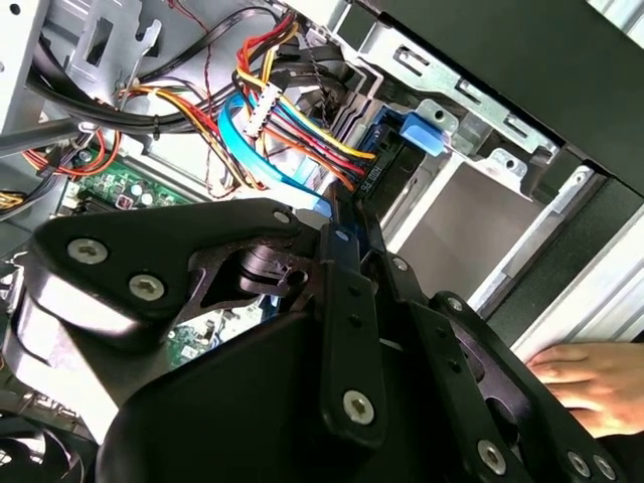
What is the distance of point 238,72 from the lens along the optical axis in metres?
0.145

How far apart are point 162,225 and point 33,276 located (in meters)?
0.026

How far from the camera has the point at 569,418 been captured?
91 mm

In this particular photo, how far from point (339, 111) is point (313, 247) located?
165 millimetres

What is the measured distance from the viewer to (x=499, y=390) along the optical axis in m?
0.101

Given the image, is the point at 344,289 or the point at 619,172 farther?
the point at 619,172

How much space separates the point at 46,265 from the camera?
0.208 feet

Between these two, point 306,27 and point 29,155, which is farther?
point 29,155

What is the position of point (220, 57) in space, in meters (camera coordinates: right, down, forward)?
(-0.070, -0.128, 0.278)

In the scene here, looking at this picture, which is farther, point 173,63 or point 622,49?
point 173,63

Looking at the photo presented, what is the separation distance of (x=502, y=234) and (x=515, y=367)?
106mm

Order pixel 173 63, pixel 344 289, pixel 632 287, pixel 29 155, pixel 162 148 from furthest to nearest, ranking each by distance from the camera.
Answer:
1. pixel 632 287
2. pixel 162 148
3. pixel 173 63
4. pixel 29 155
5. pixel 344 289

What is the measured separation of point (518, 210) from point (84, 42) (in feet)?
0.820

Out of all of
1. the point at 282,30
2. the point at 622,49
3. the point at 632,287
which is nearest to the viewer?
the point at 622,49

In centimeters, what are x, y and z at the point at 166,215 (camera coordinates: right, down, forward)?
(-3.4, -0.5, 8.9)

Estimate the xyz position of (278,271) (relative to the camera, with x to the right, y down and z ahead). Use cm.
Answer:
(-1.2, 0.9, 11.1)

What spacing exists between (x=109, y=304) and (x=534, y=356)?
1.392 ft

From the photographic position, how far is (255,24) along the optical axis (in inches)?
10.58

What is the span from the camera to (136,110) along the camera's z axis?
29.8 centimetres

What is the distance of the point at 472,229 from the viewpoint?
23.3cm

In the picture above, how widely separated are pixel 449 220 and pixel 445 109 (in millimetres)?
130

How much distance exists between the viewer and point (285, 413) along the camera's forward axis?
6.7 cm

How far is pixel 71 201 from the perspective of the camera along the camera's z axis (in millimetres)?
281
